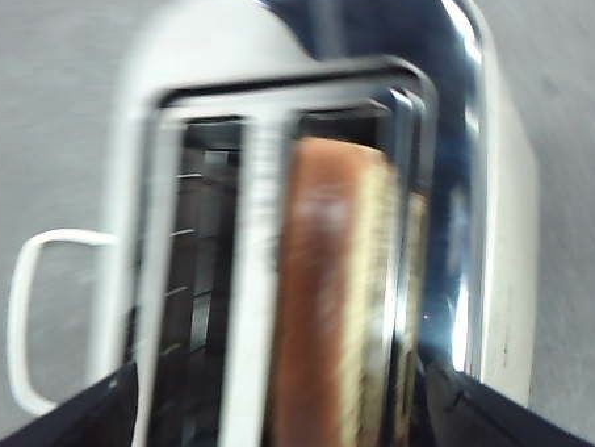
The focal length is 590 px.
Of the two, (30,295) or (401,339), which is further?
(30,295)

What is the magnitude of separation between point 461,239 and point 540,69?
21.9 cm

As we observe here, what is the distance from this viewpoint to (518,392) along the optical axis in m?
0.284

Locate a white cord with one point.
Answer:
[17,314]

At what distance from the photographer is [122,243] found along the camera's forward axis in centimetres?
26.0

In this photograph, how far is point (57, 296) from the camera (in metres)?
0.525

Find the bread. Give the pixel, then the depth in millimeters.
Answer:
[327,325], 174 millimeters

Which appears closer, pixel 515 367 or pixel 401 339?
pixel 401 339

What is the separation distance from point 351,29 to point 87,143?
37.9 cm

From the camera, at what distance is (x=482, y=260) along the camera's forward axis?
200 millimetres

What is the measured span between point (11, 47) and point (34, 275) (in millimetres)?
236

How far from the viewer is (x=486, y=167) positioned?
0.663ft

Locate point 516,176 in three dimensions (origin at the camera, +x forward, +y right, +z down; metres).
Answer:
(0.267, 0.096, -0.020)

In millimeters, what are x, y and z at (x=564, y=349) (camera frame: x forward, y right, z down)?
(337, 150, 71)

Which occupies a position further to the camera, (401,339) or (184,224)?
(184,224)

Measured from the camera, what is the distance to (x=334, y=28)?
22.2 cm

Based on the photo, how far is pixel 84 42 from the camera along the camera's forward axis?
0.556 meters

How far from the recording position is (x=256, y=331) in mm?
223

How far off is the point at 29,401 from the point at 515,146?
1.513 feet
